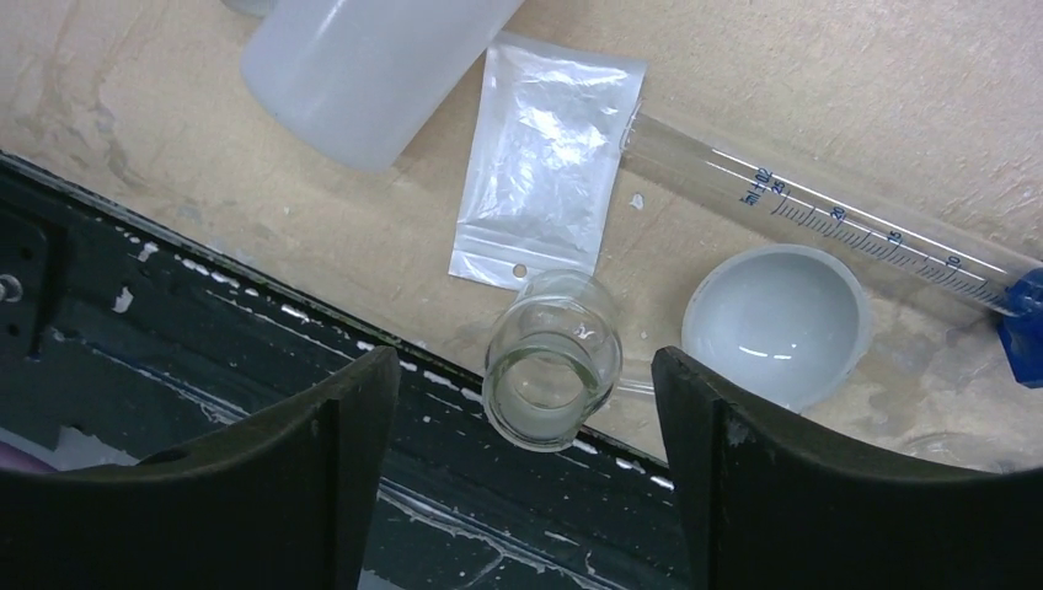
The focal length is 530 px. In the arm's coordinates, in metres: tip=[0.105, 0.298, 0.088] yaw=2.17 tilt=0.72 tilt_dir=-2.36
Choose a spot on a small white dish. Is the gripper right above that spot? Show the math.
Small white dish: at (776, 328)
Spot straight below the gripper: (529, 353)
Offset right in the image ≈ 0.085 m
Offset up in the image ≈ -0.005 m (as if seen from straight overhead; perspective puts the point's pixel above the landing spot)
Image right, in the arm's axes = (cos(yaw), sin(yaw)) = (cos(2.17), sin(2.17)) = (-0.564, 0.826)
Image up, in the arm's axes = (-sin(yaw), cos(yaw)) = (-0.826, -0.564)
Move = offset right × image right + offset up × image up = 0.085 × (-0.564, 0.826) + (-0.005) × (-0.826, -0.564) = (-0.044, 0.073) m
Target = tip + move = (0.105, 0.298) + (-0.044, 0.073) = (0.061, 0.371) m
Distance to move = √((-0.044)² + 0.073²) = 0.085 m
Lined up (within 0.02 m)? 0.085 ≥ 0.02, so no
